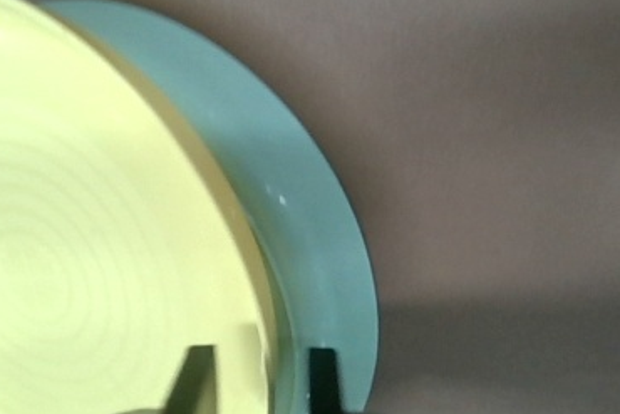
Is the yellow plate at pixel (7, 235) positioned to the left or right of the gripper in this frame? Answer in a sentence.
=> With respect to the fingers, the yellow plate at pixel (7, 235) is located on the left.
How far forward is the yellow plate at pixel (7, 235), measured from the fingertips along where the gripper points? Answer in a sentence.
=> The approach-axis offset between the TCP and the yellow plate at pixel (7, 235) is 4 centimetres.
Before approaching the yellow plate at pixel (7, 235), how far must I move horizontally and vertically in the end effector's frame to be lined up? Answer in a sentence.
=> To line the gripper up with the yellow plate at pixel (7, 235) in its own frame, it should move 8 centimetres to the left and 3 centimetres up.
